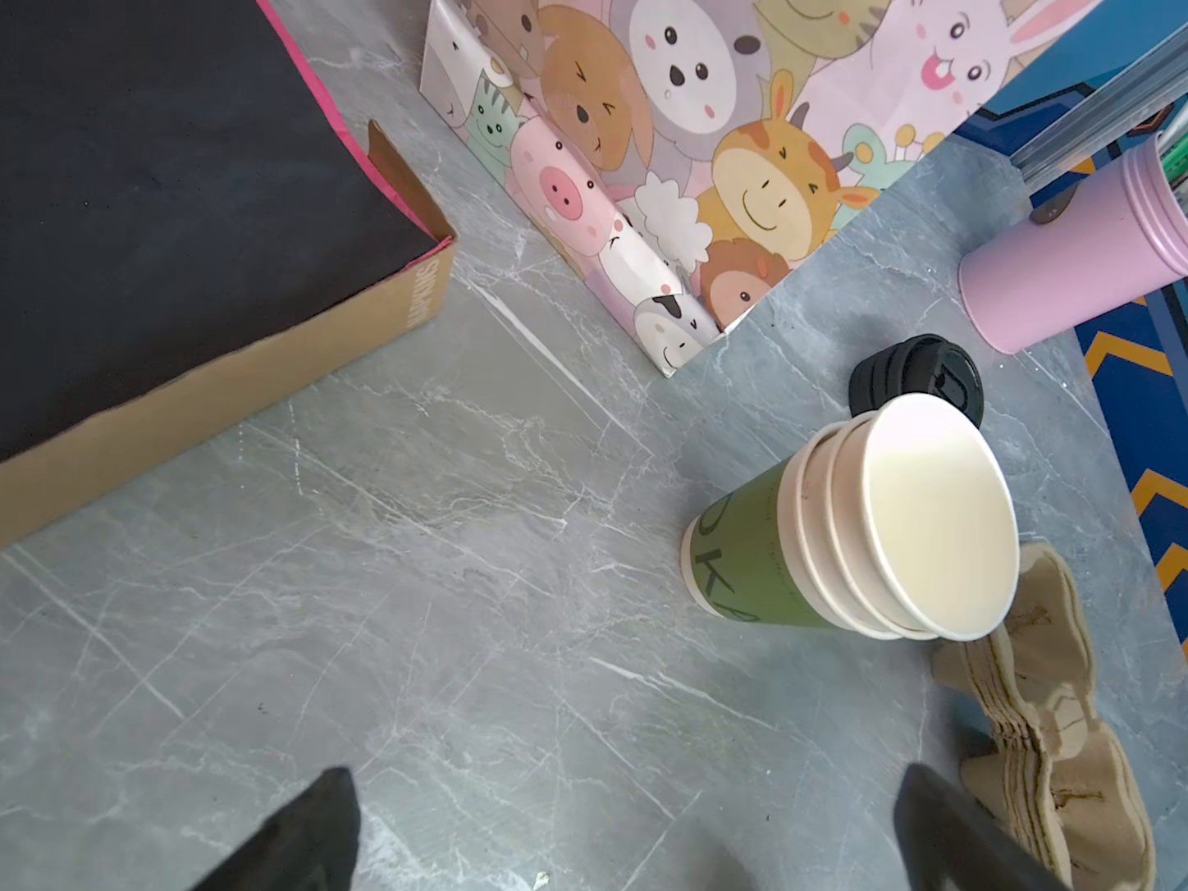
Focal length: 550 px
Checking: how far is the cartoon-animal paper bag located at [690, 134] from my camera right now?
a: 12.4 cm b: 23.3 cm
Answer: b
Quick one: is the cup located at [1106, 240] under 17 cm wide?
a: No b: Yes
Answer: b
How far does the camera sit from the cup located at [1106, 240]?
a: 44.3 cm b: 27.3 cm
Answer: a
